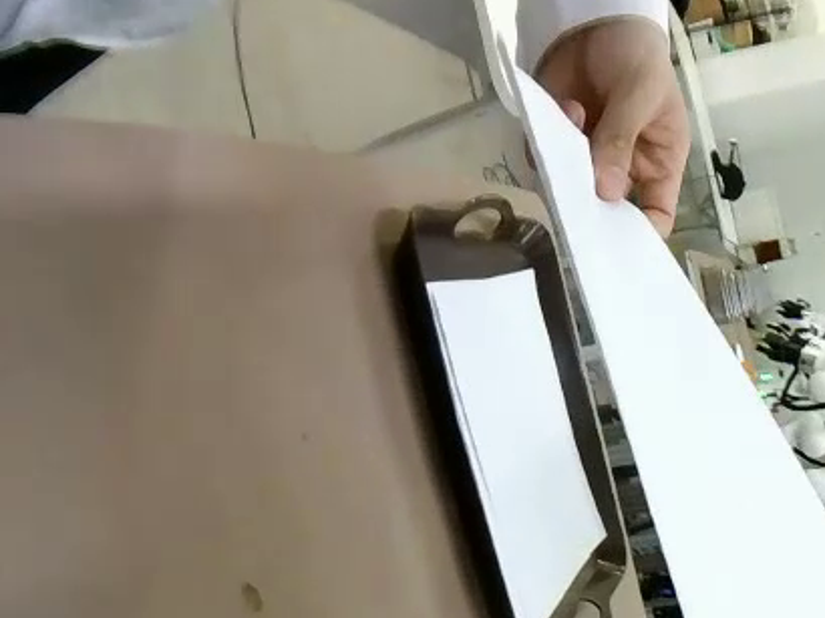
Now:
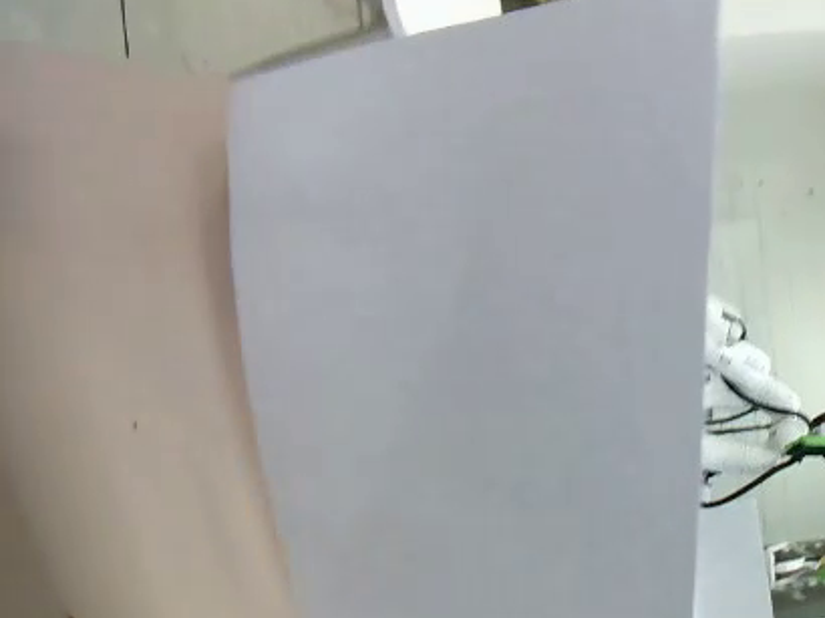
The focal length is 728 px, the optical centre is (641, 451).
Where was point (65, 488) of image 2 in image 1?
[248, 482]
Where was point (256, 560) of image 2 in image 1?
[405, 557]
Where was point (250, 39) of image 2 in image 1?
[370, 117]
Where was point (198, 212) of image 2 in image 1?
[348, 271]
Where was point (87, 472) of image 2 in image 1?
[266, 471]
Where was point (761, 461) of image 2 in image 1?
out of view
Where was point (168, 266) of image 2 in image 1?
[326, 314]
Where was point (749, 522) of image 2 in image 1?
out of view
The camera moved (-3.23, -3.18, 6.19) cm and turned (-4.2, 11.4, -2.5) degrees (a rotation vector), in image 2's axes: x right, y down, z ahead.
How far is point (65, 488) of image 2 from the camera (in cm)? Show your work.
In image 1: (248, 482)
Lens distortion: too large to triangulate
Estimated depth ≈ 22.2 cm
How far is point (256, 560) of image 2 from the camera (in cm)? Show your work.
In image 1: (405, 557)
Lens distortion: too large to triangulate
Estimated depth ≈ 35.7 cm
